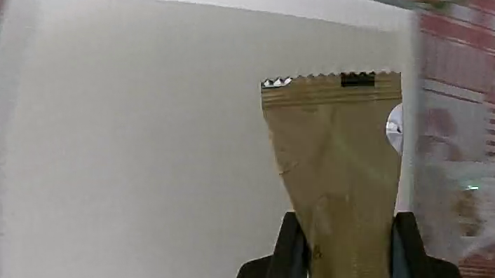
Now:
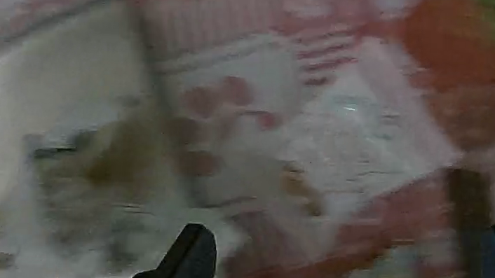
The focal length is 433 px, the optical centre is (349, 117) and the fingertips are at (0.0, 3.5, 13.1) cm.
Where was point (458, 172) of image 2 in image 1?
out of view
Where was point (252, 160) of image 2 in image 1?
[436, 177]
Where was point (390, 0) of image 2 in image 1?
out of view
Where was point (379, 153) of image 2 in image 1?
out of view
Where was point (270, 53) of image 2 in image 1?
[473, 108]
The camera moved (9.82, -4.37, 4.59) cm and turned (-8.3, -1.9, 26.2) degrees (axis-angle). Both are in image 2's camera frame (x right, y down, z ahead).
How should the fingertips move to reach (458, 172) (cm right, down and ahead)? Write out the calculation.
In image 1: out of view, so can't triangulate
Estimated depth ≈ 19.6 cm
Right of the camera ≈ 5.1 cm
Down from the camera ≈ 2.6 cm
From the fingertips = (right, down, depth) - fingertips = (5.1, 2.6, 19.6) - (0.0, 3.5, 13.1) = (5.1, -0.9, 6.5) cm
Would closing now pinch that exact spot? no
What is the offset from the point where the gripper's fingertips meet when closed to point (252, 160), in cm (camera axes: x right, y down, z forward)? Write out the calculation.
In image 1: (436, 177)
Lens distortion: small
With the camera's turn undone = (436, 177) rotated by (8.3, 1.9, -26.2) degrees = (454, 68)
Disparity in x = 454 - 252 = 202 px
Pixels from centre = 454 - 349 = 105 px
Depth = (focal length * move right - pixels from centre * move ahead) / disparity = (433 * 9.82 - 105 * 4.59) / 202 = (4252.06 - 481.95) / 202 = 3770.11 / 202 = 18.7 cm
Right of the camera = (x - centre x) * depth / focal length = (252 - 349) * 18.7 / 433 = -4.2 cm
Down from the camera = (y - centre y) * depth / focal length = (160 - 117) * 18.7 / 433 = 1.9 cm
From the fingertips = (right, down, depth) - fingertips = (-4.2, 1.9, 18.7) - (0.0, 3.5, 13.1) = (-4.2, -1.6, 5.6) cm
Would closing now pinch that exact spot? no
